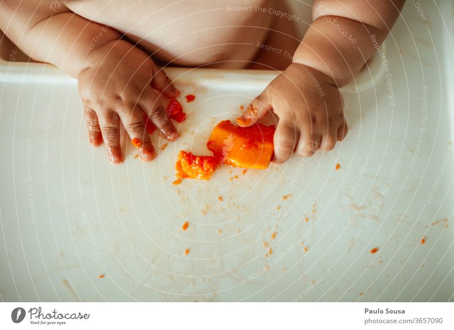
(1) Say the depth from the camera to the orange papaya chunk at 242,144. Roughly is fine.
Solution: 42 cm
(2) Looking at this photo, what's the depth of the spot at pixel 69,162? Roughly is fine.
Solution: 43 cm
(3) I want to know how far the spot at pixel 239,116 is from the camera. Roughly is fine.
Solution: 44 cm
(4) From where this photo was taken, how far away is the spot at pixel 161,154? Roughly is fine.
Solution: 43 cm
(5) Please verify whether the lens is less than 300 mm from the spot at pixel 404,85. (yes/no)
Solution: No
